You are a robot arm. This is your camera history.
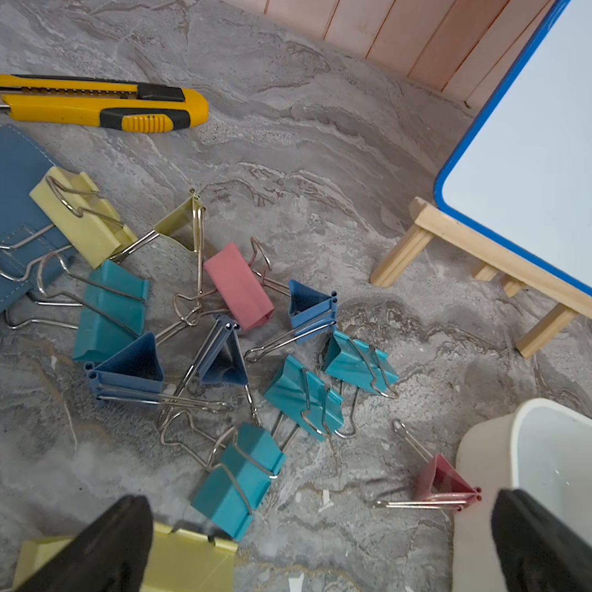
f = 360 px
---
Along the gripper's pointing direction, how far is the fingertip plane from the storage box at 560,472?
about 17.1 centimeters
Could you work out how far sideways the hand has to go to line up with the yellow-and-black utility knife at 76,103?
left by 16.1 centimeters
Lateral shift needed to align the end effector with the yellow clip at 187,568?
left by 6.6 centimeters
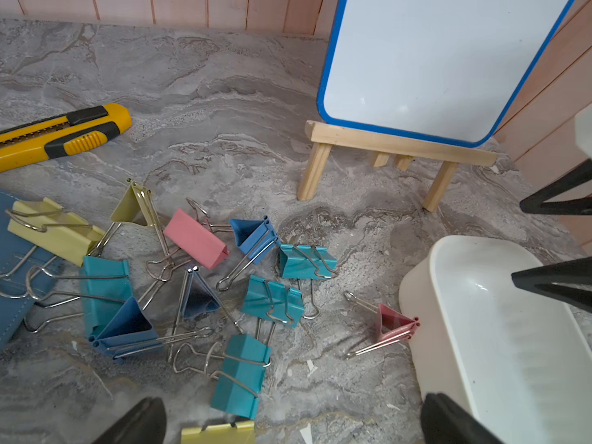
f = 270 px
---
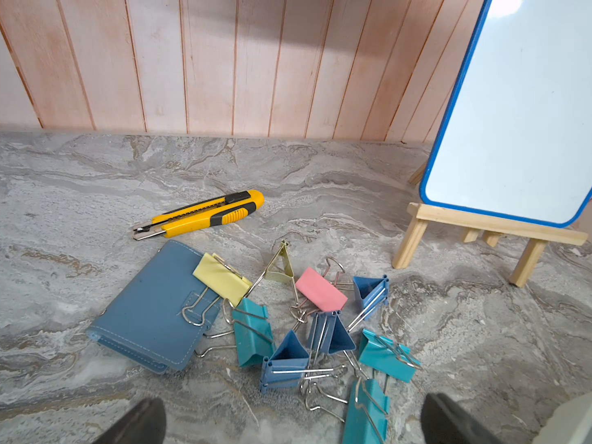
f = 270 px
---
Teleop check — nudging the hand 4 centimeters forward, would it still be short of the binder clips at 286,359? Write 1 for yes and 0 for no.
1
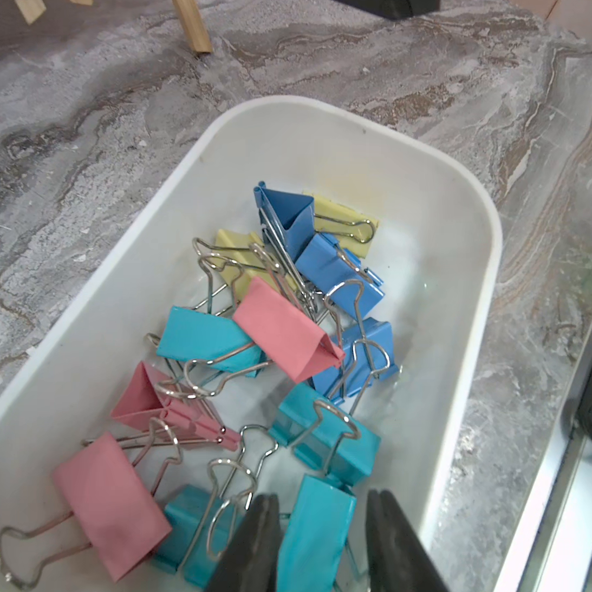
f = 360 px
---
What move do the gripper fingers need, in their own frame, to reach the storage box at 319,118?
left by 0.2 centimeters, up by 8.0 centimeters, forward by 17.1 centimeters
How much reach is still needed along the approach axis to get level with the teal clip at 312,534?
about 2.2 centimeters
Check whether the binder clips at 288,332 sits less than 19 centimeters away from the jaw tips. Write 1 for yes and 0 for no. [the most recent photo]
1
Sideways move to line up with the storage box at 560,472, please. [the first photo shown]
right by 22.2 centimeters
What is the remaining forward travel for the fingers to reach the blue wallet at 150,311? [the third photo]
about 11.6 centimeters
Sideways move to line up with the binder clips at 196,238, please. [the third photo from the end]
left by 7.9 centimeters
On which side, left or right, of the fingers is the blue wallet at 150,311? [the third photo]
left
